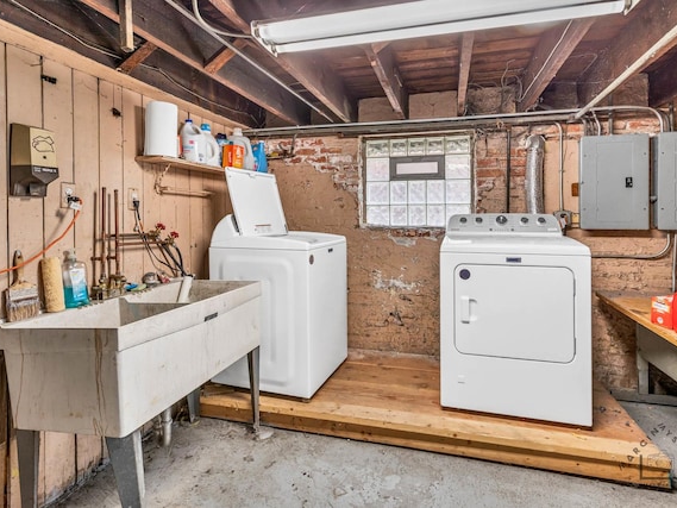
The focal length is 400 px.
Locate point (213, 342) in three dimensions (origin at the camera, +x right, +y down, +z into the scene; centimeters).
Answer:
(-61, 43, 196)

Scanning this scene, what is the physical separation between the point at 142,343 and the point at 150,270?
1186 mm

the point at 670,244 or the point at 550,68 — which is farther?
the point at 670,244

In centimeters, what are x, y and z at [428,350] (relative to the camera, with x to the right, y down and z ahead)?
(77, 82, 336)

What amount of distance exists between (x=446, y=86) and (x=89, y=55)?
2466mm

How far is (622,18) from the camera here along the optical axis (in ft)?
6.71

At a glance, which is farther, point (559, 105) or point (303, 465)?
point (559, 105)

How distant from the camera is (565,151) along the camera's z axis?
299cm

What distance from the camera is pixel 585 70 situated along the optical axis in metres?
2.84

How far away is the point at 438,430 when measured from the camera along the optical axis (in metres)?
2.25

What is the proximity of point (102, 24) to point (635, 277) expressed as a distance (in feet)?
12.4

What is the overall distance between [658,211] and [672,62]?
98 cm

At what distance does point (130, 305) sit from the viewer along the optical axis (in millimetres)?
2092

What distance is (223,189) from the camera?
11.2 feet

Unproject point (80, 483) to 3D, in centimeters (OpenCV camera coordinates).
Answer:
(-132, 117, 205)

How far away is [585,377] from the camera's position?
218 centimetres

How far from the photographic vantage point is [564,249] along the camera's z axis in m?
2.20

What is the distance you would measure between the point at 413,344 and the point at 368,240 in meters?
0.97

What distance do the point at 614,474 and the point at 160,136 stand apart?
3.09 meters

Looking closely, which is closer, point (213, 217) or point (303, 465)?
point (303, 465)

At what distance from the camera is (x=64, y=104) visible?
1.97m
